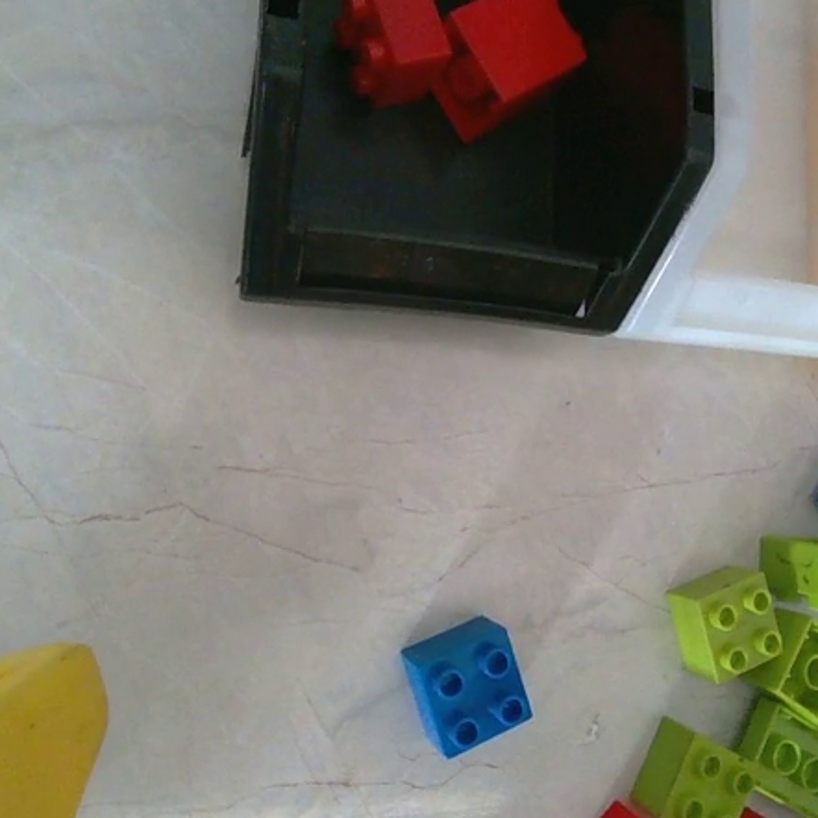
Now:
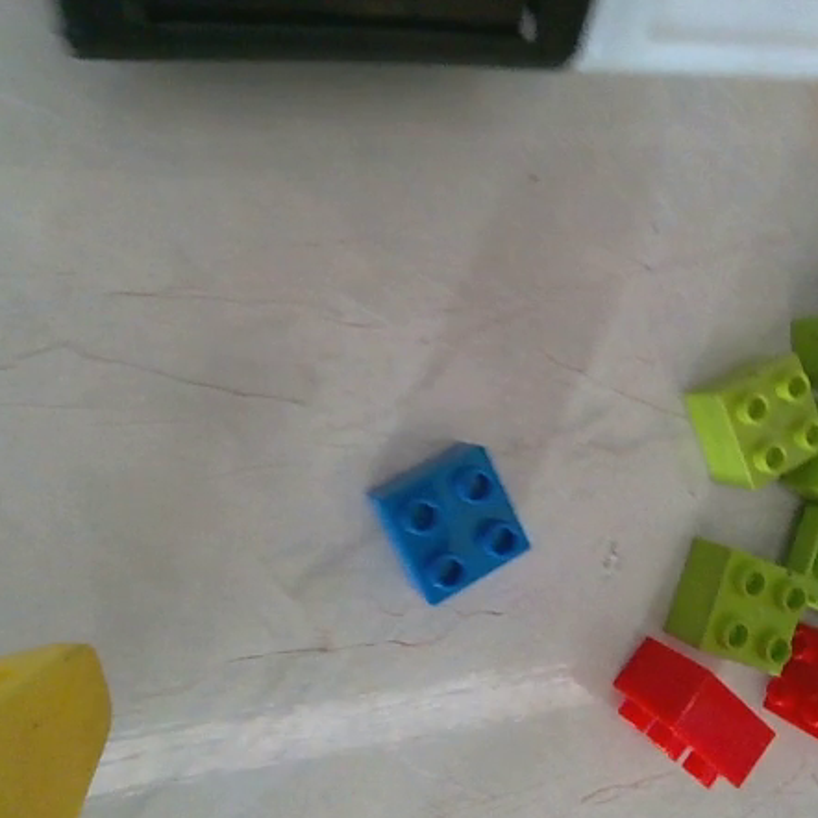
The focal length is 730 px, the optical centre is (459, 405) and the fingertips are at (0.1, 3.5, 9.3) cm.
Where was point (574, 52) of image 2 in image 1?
[614, 328]
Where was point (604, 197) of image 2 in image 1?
[621, 423]
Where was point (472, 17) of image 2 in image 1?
[541, 300]
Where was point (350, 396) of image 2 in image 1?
[399, 569]
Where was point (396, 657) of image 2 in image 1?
[406, 797]
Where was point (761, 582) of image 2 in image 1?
[717, 765]
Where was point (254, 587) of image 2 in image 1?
[298, 723]
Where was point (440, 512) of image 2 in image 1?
[464, 681]
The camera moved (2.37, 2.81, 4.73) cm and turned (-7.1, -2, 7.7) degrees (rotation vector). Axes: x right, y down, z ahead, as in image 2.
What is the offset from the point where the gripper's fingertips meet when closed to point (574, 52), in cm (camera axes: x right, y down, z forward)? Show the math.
Same point in image 1: (614, 328)
Lens distortion: small
With the camera's turn undone = (614, 328) rotated by (7.1, 2, -7.7) degrees = (626, 211)
Parallax in y = 211 - 52 = 159 px
Pixels from centre = 211 - 405 = -194 px
Depth = (focal length · move down - pixels from centre · move ahead) / parallax = (730 · 2.81 - (-194) · 4.73) / 159 = (2051.3 - (-917.62)) / 159 = 2968.92 / 159 = 18.7 cm
Right of the camera = (x - centre x) · depth / focal length = (574 - 459) · 18.7 / 730 = 2.9 cm
Down from the camera = (y - centre y) · depth / focal length = (52 - 405) · 18.7 / 730 = -9.0 cm
From the fingertips = (right, down, depth) - fingertips = (2.9, -9.0, 18.7) - (0.1, 3.5, 9.3) = (2.8, -12.5, 9.4) cm
Between the fingers? no
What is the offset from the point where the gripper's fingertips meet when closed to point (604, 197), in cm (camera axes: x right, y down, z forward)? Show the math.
Same point in image 1: (621, 423)
Lens distortion: small
With the camera's turn undone = (621, 423) rotated by (7.1, 2, -7.7) degrees = (644, 308)
Parallax in y = 308 - 197 = 111 px
Pixels from centre = 308 - 405 = -97 px
Depth = (focal length · move down - pixels from centre · move ahead) / parallax = (730 · 2.81 - (-97) · 4.73) / 111 = (2051.3 - (-458.81)) / 111 = 2510.11 / 111 = 22.6 cm
Right of the camera = (x - centre x) · depth / focal length = (604 - 459) · 22.6 / 730 = 4.5 cm
Down from the camera = (y - centre y) · depth / focal length = (197 - 405) · 22.6 / 730 = -6.4 cm
From the fingertips = (right, down, depth) - fingertips = (4.5, -6.4, 22.6) - (0.1, 3.5, 9.3) = (4.4, -9.9, 13.3) cm
Between the fingers? no
